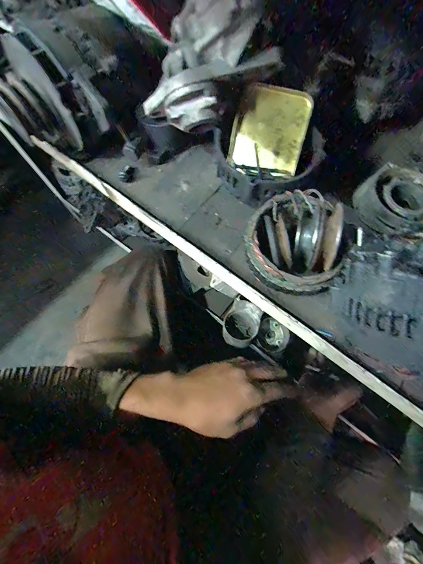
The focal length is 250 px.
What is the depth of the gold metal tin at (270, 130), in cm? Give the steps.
Edges: (280, 86), (255, 175)
Actual size ≈ 12.9 cm
Size in the image = sqrt((280 - 255)^2 + (175 - 86)^2) = 92 px
Distance from the camera = focal length * actual size / size in the image = 250 * 12.9 / 92 = 35.1 cm
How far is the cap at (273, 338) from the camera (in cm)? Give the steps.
Edges: (260, 323), (288, 343)
Actual size ≈ 8.7 cm
Size in the image = sqrt((288 - 260)^2 + (343 - 323)^2) = 34 px
Distance from the camera = focal length * actual size / size in the image = 250 * 8.7 / 34 = 64.0 cm
